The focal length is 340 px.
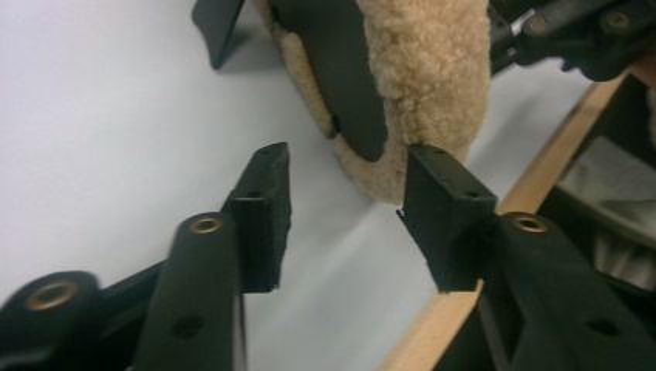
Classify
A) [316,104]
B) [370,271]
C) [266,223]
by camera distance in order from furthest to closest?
[316,104] → [370,271] → [266,223]

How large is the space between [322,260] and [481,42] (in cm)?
11.3

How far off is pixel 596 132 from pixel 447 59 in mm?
263

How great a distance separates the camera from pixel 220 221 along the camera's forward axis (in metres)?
0.076

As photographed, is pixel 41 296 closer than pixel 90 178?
Yes

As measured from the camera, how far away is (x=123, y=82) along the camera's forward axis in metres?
0.180

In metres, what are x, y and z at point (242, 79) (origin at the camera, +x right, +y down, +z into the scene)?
(-0.051, -0.064, 0.202)

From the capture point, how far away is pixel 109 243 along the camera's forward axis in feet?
0.459

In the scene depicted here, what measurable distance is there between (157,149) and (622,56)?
0.635 feet

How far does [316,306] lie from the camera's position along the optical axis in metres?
0.148

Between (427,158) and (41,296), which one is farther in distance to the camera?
(427,158)

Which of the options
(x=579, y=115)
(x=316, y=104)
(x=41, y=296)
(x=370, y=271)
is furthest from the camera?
(x=579, y=115)

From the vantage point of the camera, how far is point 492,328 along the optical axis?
71 mm

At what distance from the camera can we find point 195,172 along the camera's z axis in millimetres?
165

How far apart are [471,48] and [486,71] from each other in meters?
0.010

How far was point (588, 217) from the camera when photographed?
0.704 ft

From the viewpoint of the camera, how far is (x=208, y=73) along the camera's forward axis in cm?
19.8

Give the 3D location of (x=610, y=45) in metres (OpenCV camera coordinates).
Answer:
(0.094, -0.046, 0.110)

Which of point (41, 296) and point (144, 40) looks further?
point (144, 40)

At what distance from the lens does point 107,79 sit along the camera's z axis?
179 millimetres

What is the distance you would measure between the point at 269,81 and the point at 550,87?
0.233 m

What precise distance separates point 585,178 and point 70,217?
0.303 m

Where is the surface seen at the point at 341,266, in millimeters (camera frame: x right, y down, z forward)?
(7, 39, 160)
